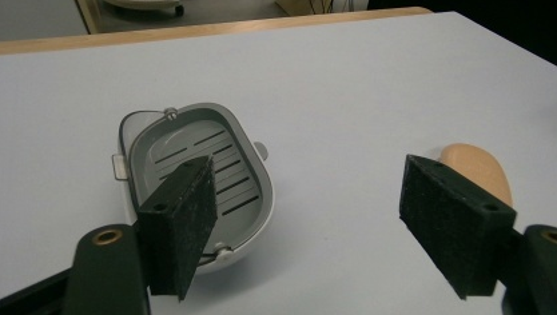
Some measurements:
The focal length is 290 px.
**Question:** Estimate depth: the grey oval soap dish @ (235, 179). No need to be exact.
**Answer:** 0.19 m

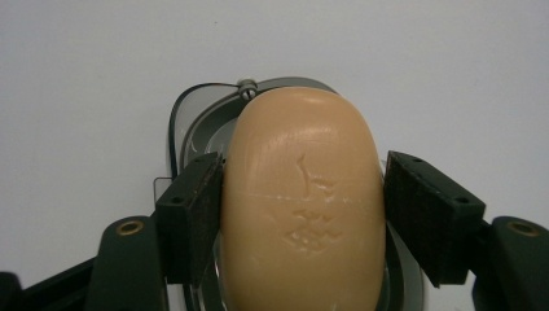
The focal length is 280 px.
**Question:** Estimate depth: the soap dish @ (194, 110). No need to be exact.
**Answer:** 0.12 m

